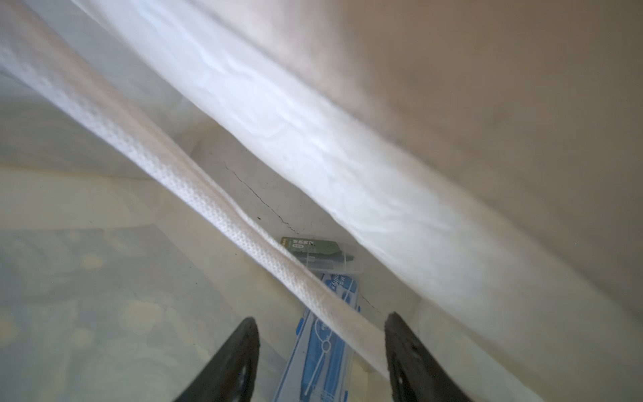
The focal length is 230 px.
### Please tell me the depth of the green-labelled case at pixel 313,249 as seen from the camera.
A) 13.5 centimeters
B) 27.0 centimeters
B

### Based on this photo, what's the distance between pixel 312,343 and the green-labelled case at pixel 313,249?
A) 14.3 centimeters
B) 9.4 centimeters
B

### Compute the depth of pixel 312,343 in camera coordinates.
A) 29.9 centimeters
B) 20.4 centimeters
B

